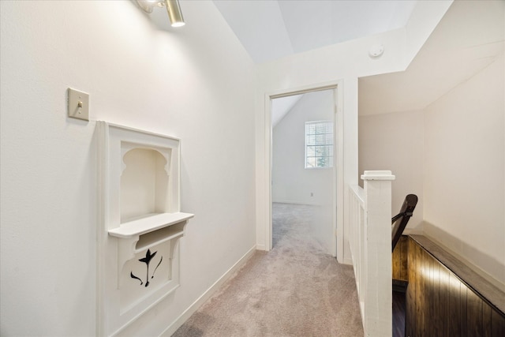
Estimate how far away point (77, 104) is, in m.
0.768
